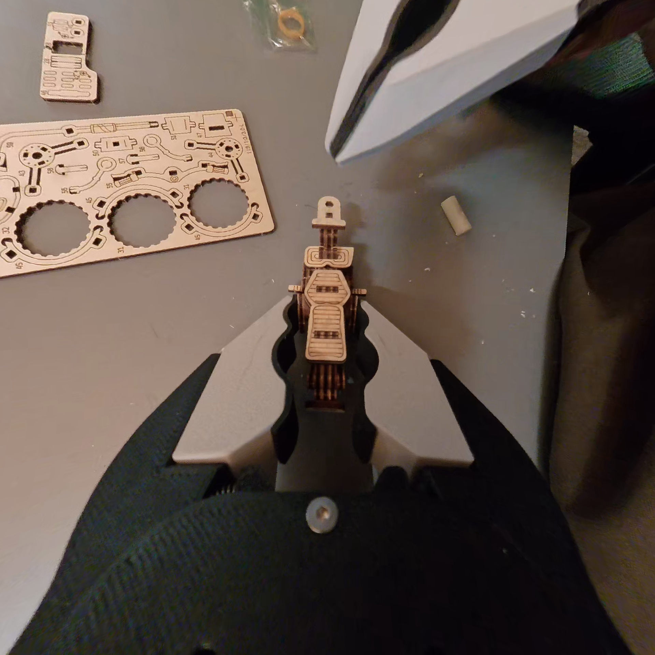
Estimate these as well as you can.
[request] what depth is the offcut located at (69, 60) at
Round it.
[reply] approximately 7 inches
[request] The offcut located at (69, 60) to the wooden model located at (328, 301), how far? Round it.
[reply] approximately 9 inches
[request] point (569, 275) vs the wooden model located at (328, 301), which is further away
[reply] point (569, 275)
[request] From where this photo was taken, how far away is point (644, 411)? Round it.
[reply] approximately 5 inches
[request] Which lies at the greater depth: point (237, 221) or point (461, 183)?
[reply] point (461, 183)
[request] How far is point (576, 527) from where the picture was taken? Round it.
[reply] approximately 5 inches
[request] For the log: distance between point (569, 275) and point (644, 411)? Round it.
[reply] approximately 4 inches
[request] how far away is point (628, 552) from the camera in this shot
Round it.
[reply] approximately 4 inches
